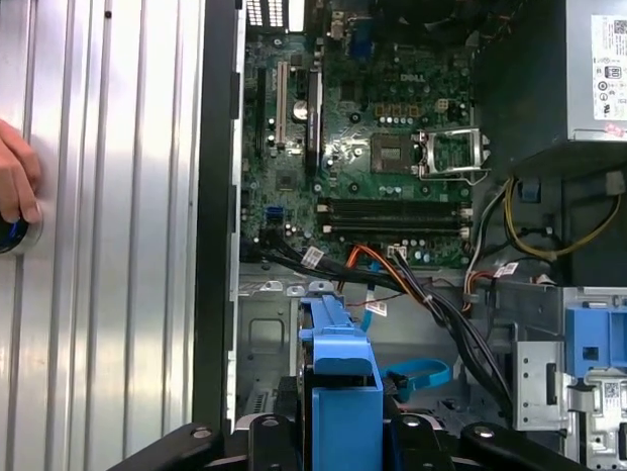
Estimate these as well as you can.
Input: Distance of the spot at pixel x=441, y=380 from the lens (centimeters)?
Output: Around 24.9 centimeters
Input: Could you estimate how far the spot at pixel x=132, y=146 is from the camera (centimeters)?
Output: Around 43.1 centimeters
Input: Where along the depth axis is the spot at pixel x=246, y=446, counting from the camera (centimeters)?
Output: Around 10.9 centimeters
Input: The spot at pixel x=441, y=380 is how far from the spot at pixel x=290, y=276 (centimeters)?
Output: Around 20.3 centimeters
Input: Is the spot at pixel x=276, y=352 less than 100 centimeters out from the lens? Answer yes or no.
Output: Yes
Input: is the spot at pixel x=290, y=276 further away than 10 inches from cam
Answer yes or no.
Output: Yes
